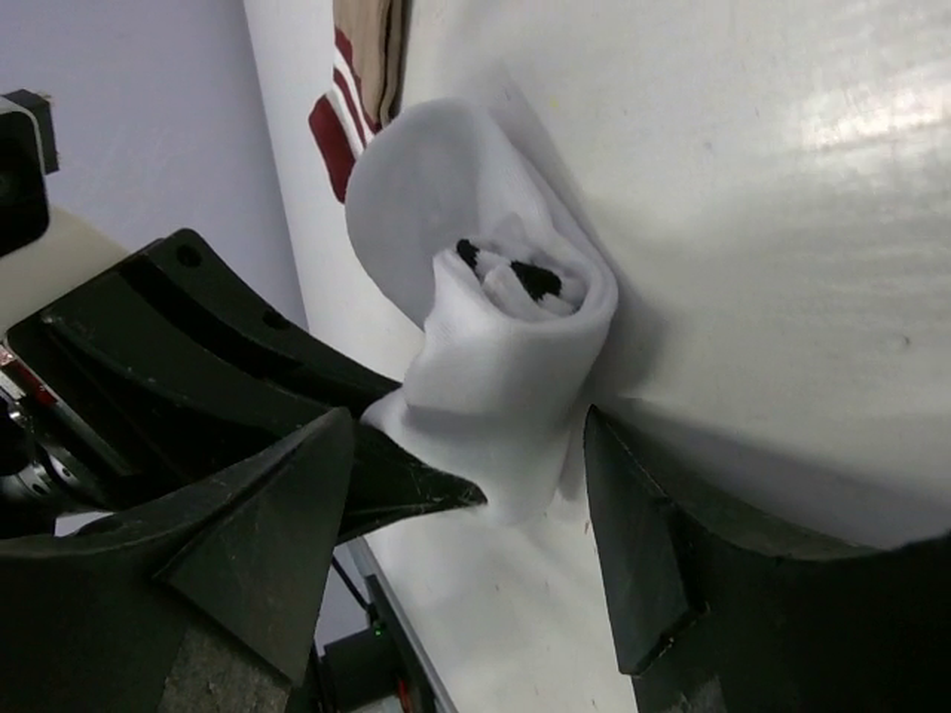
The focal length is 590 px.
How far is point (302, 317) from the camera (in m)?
0.749
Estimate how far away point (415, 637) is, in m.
0.485
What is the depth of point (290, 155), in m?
0.559
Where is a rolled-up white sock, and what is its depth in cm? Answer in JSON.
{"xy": [500, 296], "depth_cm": 12.6}
